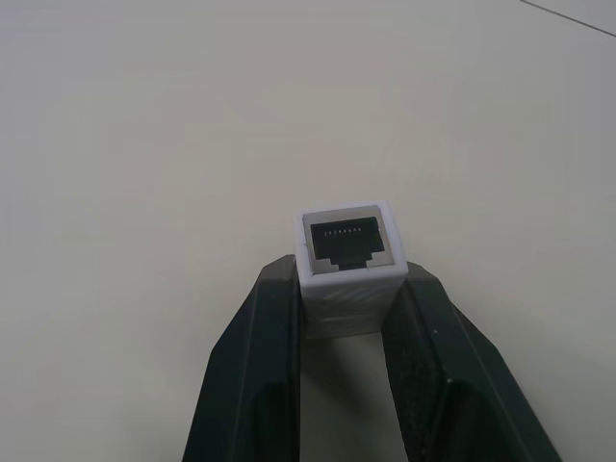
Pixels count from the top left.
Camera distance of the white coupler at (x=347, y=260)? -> 7.6 cm
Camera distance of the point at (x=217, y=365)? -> 6.1 cm
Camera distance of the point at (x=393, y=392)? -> 7.8 cm
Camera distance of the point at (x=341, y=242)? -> 7.8 cm
